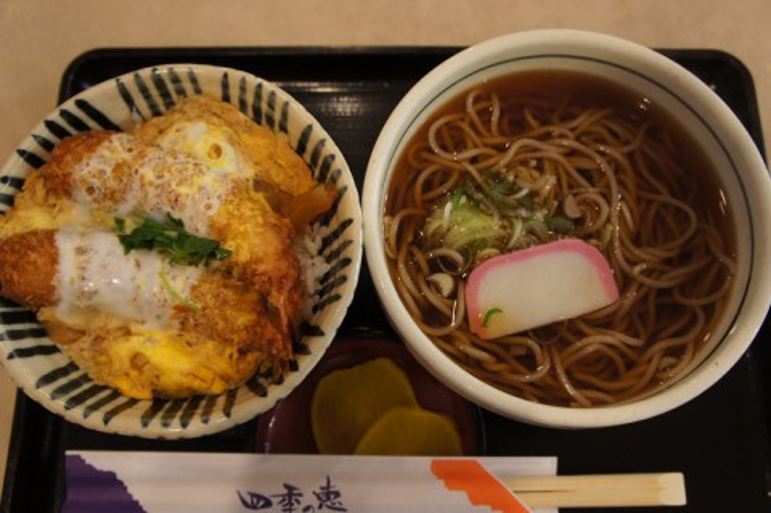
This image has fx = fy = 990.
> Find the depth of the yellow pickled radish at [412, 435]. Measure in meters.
0.468m.
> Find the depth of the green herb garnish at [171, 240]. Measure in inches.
17.0in.
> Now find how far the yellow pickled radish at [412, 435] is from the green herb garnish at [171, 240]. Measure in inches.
5.7in.
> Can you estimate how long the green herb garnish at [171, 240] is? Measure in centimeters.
5.1cm.
